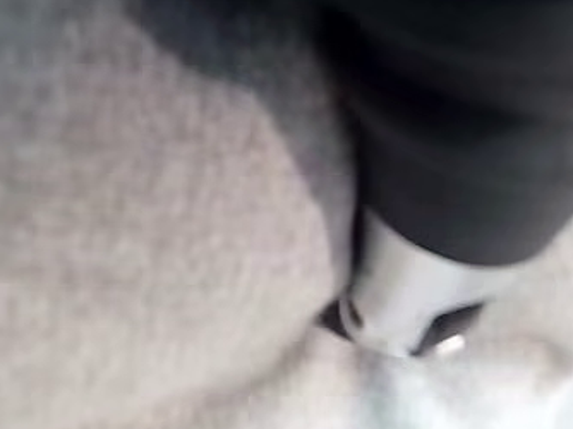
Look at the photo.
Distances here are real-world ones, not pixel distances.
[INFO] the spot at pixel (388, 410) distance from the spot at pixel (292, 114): 0.06 m
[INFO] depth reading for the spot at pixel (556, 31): 0.05 m
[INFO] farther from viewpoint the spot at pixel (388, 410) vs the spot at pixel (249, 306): The spot at pixel (388, 410)
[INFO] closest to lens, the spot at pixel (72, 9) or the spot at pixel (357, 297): The spot at pixel (72, 9)
